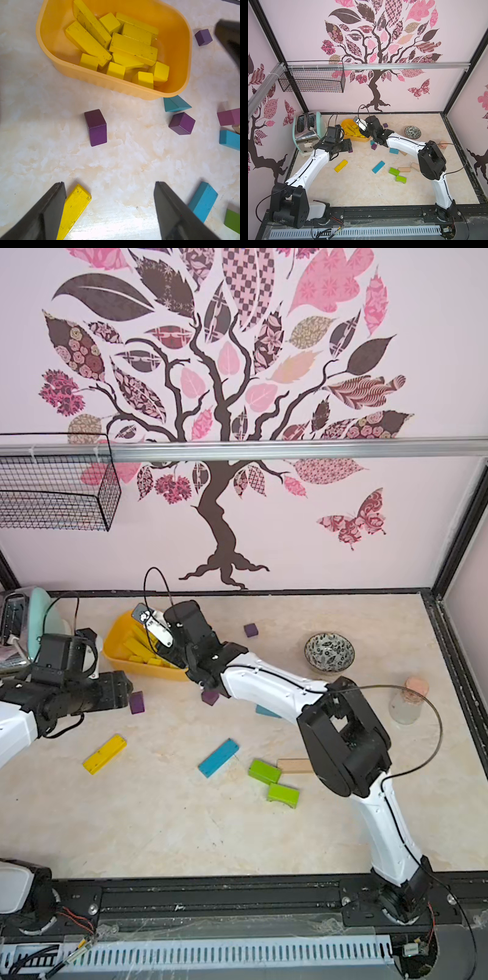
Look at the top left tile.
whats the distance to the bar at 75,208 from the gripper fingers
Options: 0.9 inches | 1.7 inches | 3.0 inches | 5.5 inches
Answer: 5.5 inches
